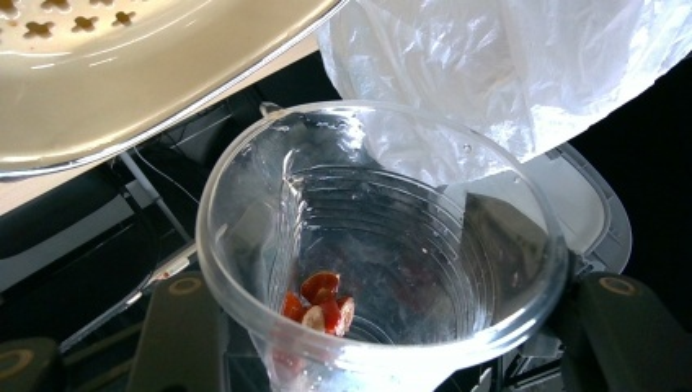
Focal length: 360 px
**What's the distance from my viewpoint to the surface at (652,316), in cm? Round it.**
6 cm

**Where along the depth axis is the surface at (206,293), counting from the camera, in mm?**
69 mm

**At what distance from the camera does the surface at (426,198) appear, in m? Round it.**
0.15 m

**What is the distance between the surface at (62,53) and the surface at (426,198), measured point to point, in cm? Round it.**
22 cm

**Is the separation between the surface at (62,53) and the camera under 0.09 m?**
no

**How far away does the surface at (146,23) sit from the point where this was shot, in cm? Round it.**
22 cm

